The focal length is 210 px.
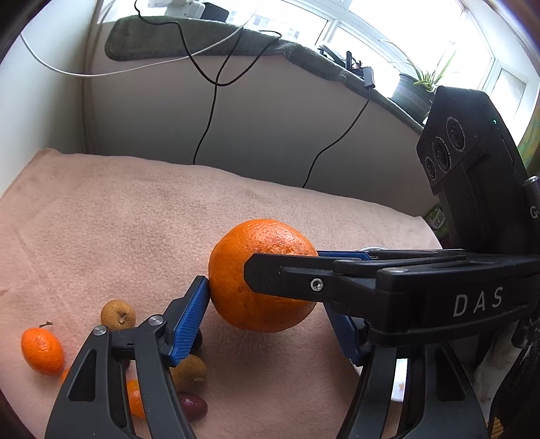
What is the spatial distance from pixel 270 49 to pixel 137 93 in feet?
0.761

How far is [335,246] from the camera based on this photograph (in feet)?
0.796

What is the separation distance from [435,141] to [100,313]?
0.257m

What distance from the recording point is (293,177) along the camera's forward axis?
0.440 metres

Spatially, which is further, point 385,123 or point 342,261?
point 385,123

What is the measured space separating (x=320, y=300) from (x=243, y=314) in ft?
0.158

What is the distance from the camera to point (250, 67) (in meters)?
0.250

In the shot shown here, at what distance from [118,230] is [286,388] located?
0.626 ft

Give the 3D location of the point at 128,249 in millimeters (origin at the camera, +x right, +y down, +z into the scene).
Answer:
(-116, 21, 147)

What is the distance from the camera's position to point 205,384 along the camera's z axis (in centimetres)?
10.6

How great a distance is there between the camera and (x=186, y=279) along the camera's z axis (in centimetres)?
15.2

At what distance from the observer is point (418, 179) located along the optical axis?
526mm

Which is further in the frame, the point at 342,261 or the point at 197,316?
the point at 197,316

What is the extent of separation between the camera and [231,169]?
399mm

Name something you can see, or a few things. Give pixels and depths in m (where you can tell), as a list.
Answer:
- dark red fruit (192,407)
- kumquat (42,351)
- orange (232,270): 0.107 m

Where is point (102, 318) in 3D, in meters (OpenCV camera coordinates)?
(-0.106, 0.061, 0.093)

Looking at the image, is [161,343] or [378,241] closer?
[161,343]

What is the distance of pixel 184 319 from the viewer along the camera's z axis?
3.05 inches
